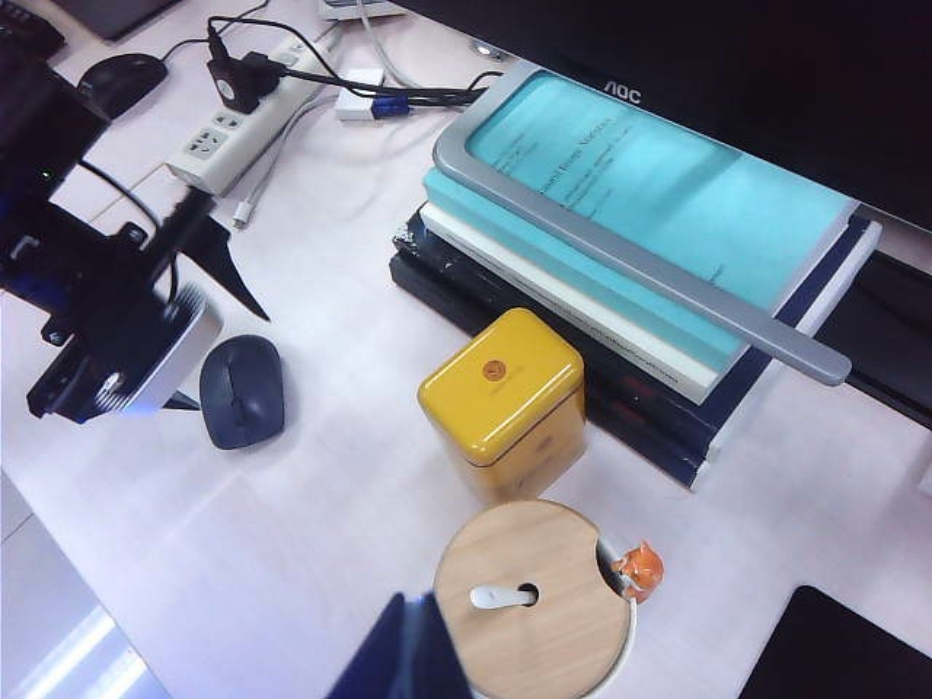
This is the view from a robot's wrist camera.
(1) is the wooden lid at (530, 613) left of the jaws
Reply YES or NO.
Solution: NO
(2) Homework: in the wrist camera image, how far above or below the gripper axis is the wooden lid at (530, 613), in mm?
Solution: Down 218 millimetres
